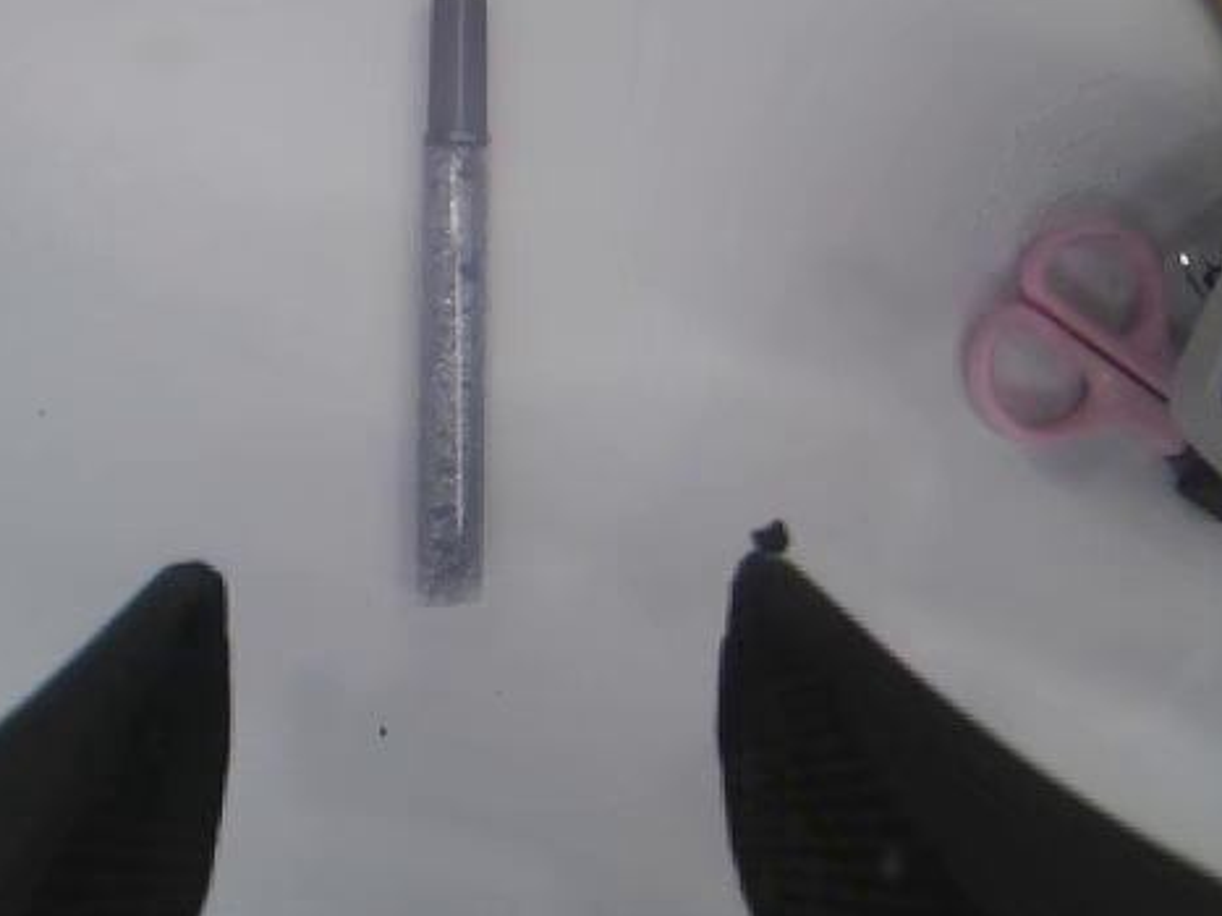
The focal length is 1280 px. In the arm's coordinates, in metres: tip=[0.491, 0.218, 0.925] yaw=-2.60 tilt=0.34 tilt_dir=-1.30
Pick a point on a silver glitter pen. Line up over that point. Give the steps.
Silver glitter pen: pixel (453, 291)
Going straight down, the gripper lands at: (398, 447)
Offset right in the picture: about 0.011 m
Offset up in the picture: about 0.033 m
Picture right, in the arm's axes = (cos(yaw), sin(yaw)) = (cos(-2.60), sin(-2.60)) = (-0.857, -0.516)
Picture up, in the arm's axes = (-sin(yaw), cos(yaw)) = (0.516, -0.857)
Move = offset right * picture right + offset up * picture up = 0.011 * (-0.857, -0.516) + 0.033 * (0.516, -0.857) = (0.008, -0.034) m
Goal = tip + move = (0.491, 0.218) + (0.008, -0.034) = (0.499, 0.184) m
Length of the move = sqrt(0.008^2 + (-0.034)^2) = 0.035 m
Already lined up (within 0.02 m)? 0.035 >= 0.02, so no
